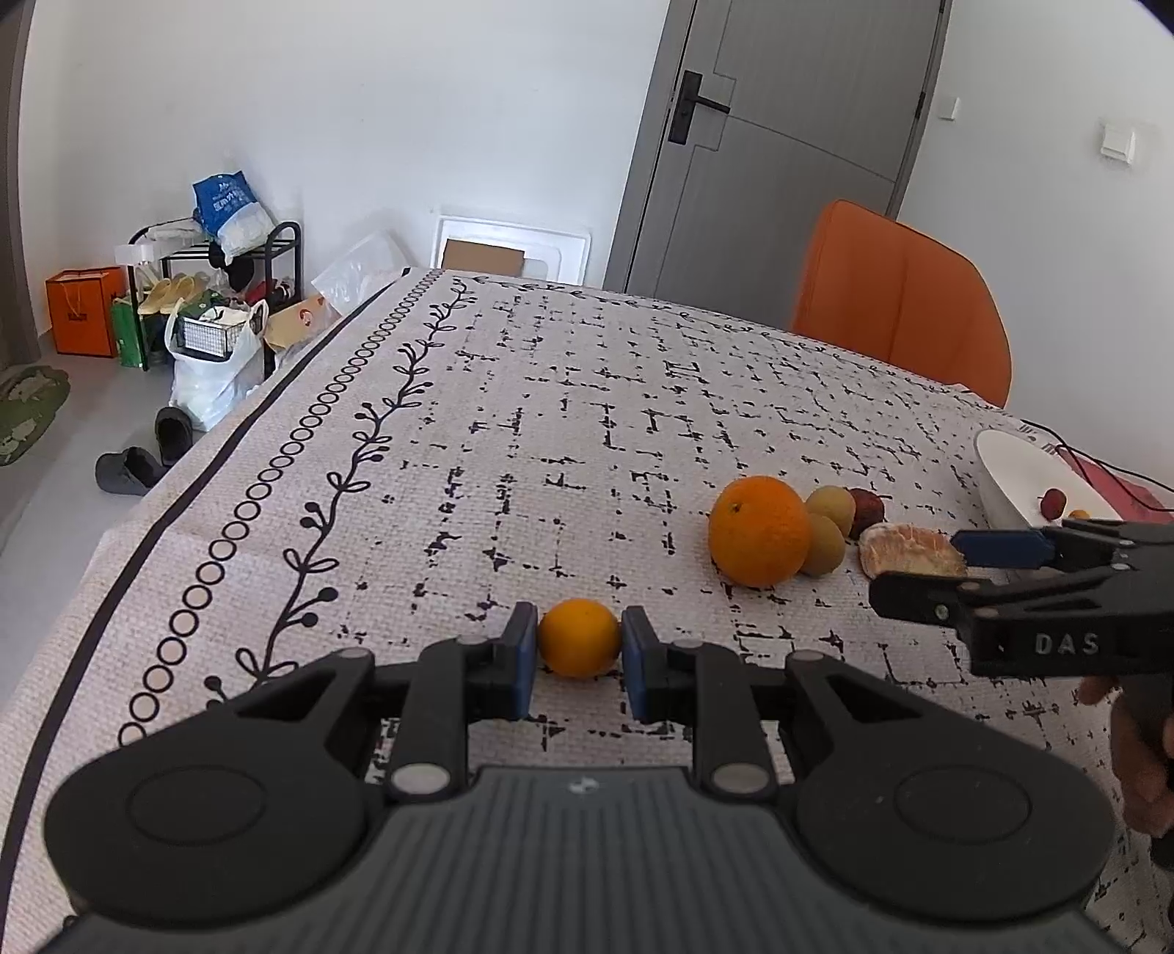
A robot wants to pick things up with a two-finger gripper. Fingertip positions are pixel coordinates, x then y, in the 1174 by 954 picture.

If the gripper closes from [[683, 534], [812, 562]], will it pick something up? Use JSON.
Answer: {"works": true}

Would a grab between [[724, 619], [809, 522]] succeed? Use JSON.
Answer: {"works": false, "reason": "blocked"}

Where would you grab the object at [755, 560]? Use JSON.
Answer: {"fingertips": [[682, 513], [820, 586]]}

